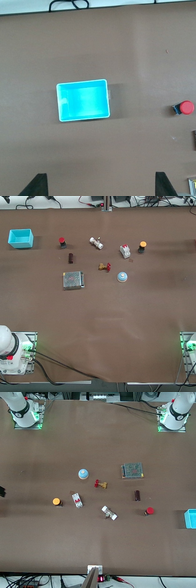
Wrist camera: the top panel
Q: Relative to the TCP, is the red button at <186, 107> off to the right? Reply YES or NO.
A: YES.
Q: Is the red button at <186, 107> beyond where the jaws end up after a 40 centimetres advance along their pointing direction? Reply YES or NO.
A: NO.
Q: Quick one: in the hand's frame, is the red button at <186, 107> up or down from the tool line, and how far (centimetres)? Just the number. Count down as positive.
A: -3.2
